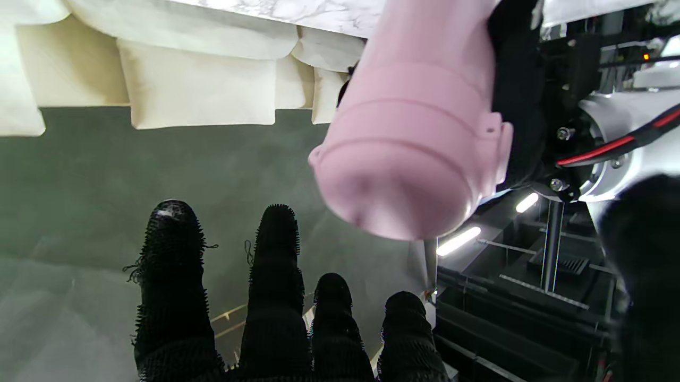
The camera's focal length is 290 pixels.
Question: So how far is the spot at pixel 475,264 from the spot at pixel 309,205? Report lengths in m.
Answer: ~3.467 meters

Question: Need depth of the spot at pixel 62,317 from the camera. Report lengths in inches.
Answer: ~17.7 inches

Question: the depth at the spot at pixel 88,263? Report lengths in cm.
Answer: ~47.7 centimeters

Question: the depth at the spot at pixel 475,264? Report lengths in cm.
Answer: ~366.1 centimeters

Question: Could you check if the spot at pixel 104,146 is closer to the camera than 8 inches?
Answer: No

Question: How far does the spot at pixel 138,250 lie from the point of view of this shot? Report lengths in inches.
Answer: ~21.3 inches

